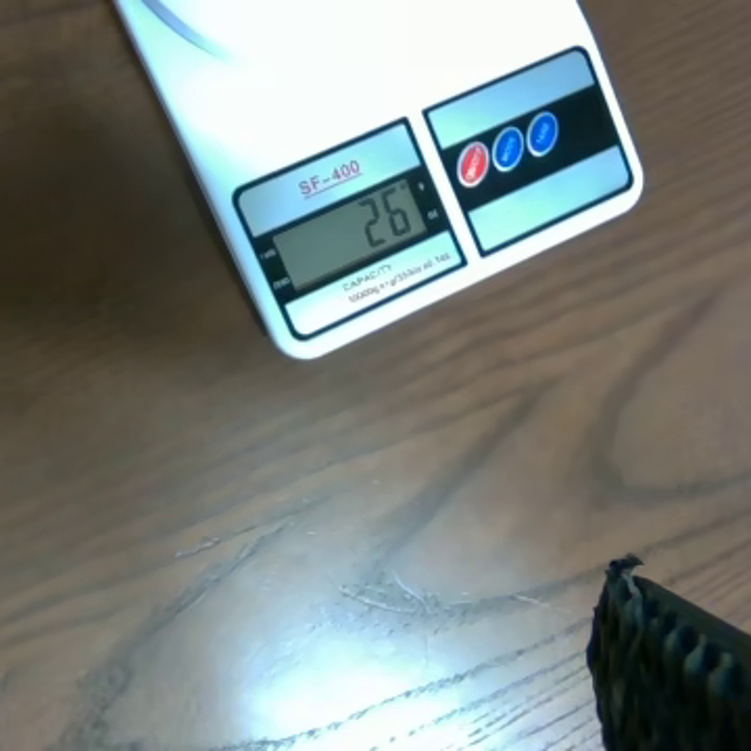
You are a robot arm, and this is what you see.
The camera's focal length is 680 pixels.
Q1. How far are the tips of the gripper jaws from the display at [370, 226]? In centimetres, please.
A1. About 16.4 centimetres

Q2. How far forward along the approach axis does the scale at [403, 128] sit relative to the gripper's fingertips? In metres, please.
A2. About 0.176 metres

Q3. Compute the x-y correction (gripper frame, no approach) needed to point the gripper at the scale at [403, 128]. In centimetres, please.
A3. Right: 4.3 centimetres, then up: 4.6 centimetres

